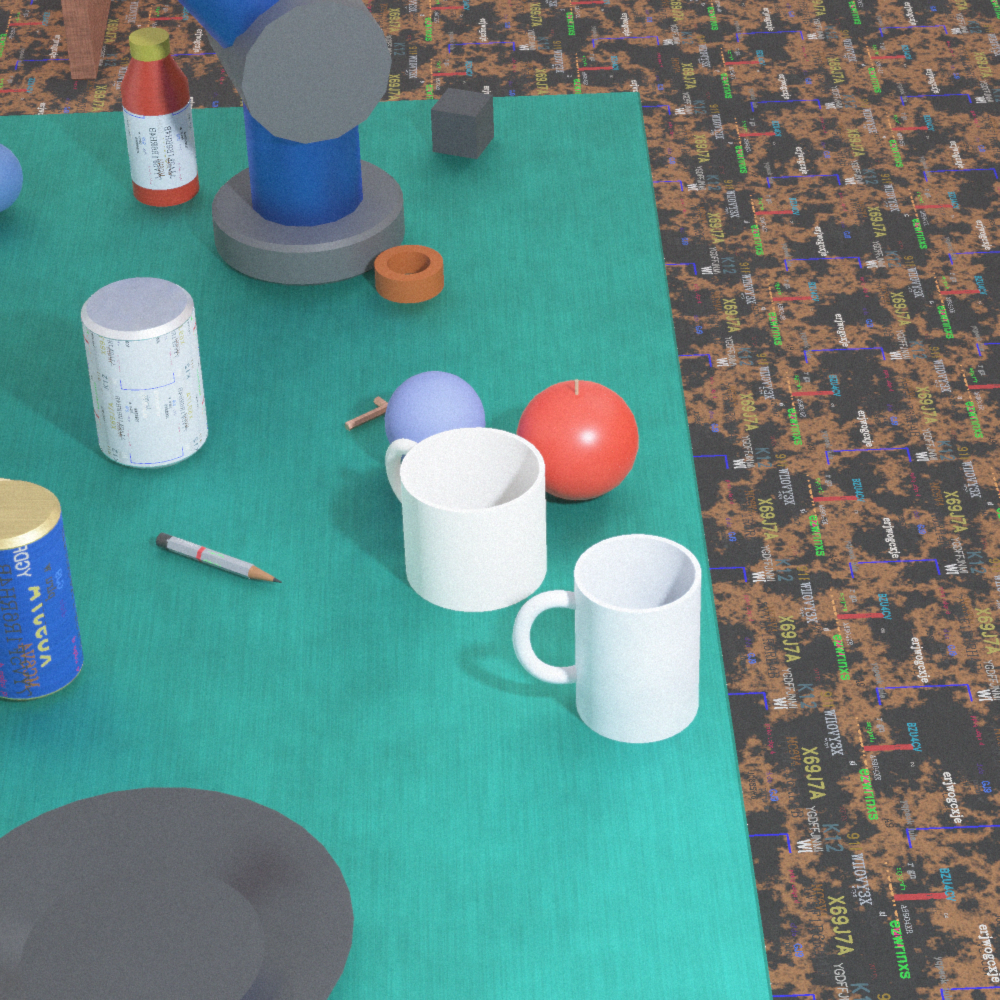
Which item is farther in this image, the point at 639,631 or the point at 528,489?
the point at 528,489

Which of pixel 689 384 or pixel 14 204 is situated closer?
pixel 14 204

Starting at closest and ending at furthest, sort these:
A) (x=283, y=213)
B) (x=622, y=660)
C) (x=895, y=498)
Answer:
(x=622, y=660)
(x=283, y=213)
(x=895, y=498)

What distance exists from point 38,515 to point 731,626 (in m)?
1.541

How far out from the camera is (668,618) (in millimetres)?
1553

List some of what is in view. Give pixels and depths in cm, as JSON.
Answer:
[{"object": "mug", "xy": [471, 540], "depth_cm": 167.3}]

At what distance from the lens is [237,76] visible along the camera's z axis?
1921mm

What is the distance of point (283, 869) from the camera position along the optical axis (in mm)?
1510

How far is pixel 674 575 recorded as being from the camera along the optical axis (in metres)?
1.607

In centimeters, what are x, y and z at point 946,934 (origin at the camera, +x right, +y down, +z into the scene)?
(43.2, 42.1, 265.1)

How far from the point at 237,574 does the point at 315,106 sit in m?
0.384

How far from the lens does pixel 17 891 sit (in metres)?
1.504

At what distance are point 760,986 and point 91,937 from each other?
1.185 feet

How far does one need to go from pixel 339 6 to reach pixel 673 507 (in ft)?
1.410

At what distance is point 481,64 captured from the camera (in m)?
4.120

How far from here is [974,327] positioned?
3.506 metres

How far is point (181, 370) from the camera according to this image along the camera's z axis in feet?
5.908

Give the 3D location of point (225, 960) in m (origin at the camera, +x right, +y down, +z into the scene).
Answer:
(-0.147, 0.247, 1.467)
